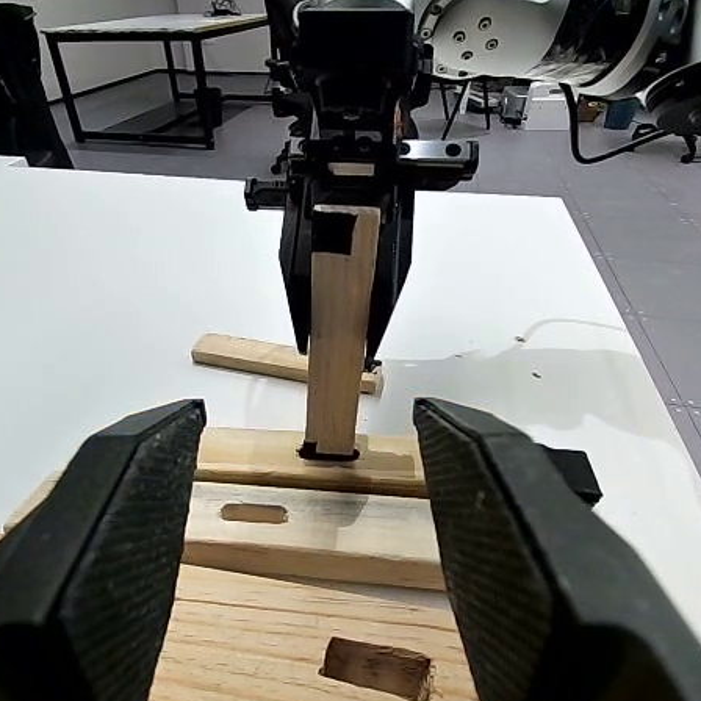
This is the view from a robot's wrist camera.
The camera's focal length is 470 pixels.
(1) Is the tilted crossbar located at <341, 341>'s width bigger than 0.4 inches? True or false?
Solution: true
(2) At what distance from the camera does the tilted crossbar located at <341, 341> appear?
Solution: roughly 200 millimeters
